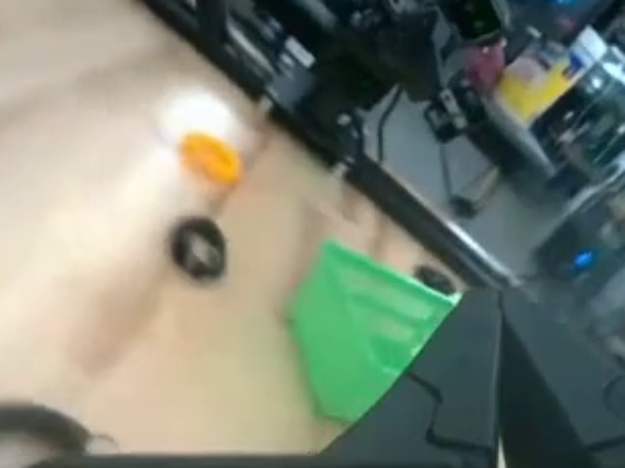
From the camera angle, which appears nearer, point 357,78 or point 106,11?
point 106,11

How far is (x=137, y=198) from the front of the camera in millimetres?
450

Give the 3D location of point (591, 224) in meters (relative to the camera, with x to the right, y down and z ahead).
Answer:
(2.182, -0.066, 4.867)

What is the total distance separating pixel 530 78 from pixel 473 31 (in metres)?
0.618

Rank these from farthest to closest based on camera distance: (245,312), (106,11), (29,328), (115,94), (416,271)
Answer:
(416,271), (106,11), (115,94), (245,312), (29,328)

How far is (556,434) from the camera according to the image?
0.220 ft

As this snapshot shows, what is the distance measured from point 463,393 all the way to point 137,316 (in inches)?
12.65

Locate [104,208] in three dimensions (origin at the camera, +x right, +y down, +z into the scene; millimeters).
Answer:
(-120, -16, 420)

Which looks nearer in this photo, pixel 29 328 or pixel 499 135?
pixel 29 328

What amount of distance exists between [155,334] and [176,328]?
0.017m

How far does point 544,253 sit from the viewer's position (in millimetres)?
5060

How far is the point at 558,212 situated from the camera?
16.452 feet

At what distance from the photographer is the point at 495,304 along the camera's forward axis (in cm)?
9.4

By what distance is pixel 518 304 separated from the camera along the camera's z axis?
9.5 centimetres

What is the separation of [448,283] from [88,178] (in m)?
0.438

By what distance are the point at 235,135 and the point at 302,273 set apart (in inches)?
6.88

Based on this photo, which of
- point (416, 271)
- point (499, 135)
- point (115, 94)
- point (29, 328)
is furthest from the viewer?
point (499, 135)

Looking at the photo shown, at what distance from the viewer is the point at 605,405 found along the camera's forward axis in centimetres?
6.3

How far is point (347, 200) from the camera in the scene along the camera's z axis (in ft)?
2.359

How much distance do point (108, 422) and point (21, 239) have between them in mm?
107

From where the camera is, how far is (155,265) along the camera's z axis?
41.3 cm

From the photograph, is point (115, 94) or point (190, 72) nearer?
point (115, 94)

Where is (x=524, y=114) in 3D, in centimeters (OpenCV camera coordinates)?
(39.3, -22.1, 116.9)
